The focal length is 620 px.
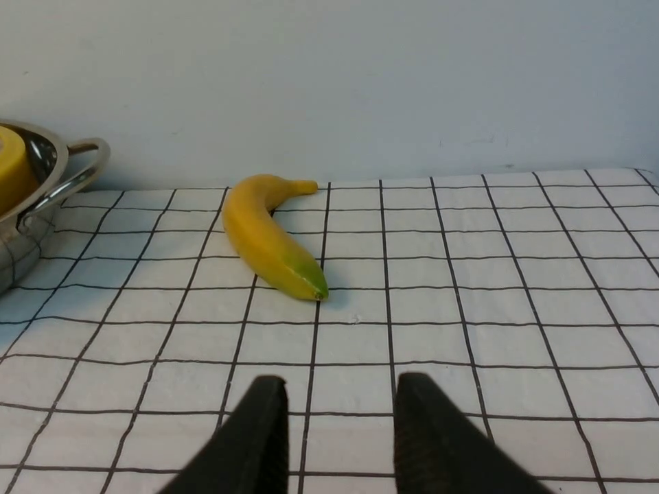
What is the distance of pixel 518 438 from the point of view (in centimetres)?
32.6

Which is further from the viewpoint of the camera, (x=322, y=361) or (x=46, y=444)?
(x=322, y=361)

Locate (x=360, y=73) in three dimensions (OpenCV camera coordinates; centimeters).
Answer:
(2.6, -15.0, 54.2)

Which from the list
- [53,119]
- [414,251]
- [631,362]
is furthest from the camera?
[53,119]

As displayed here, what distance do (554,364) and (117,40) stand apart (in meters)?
0.424

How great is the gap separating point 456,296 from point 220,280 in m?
0.171

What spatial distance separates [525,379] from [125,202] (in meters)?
0.384

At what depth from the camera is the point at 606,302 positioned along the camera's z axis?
16.53 inches

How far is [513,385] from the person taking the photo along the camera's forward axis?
358mm

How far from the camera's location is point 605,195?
21.56 inches

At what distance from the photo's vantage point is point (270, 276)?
0.433 meters

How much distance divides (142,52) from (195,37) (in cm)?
4.8

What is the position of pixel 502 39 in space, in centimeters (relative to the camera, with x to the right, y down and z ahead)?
(14.4, -17.3, 52.7)

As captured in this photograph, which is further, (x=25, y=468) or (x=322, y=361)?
(x=322, y=361)

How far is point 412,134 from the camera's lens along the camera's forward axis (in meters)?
0.574

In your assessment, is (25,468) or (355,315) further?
(355,315)

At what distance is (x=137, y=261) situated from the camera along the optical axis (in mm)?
486

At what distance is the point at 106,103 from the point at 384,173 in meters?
0.260

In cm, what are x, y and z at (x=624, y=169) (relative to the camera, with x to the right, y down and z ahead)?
(27.6, -7.3, 59.3)

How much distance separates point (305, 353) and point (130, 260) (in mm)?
182

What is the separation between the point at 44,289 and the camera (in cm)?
45.8

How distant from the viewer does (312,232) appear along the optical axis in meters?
0.514

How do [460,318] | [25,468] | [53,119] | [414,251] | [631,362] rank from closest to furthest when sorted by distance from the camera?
[25,468] < [631,362] < [460,318] < [414,251] < [53,119]
